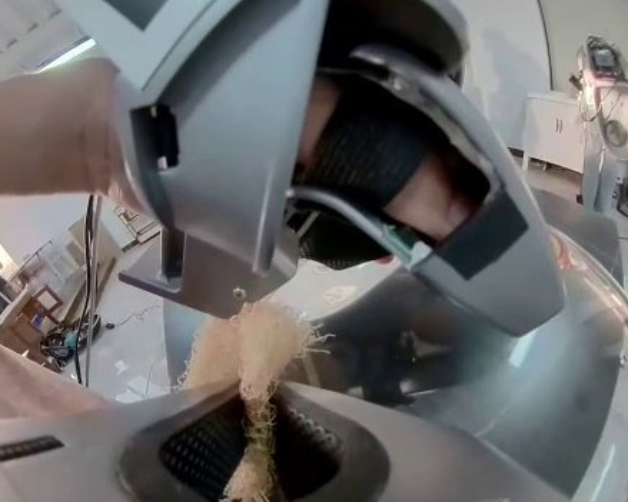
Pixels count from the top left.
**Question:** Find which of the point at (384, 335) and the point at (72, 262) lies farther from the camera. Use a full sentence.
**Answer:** Looking at the point at (384, 335) and the point at (72, 262), the one further back is the point at (72, 262).

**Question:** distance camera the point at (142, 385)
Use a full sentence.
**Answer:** Judging by eye, the point at (142, 385) is 1.06 metres from the camera.

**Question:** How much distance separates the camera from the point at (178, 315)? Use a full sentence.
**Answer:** From the viewpoint of this photo, the point at (178, 315) is 0.21 metres away.

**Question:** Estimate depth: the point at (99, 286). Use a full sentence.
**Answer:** The point at (99, 286) sits 2.01 metres from the camera.

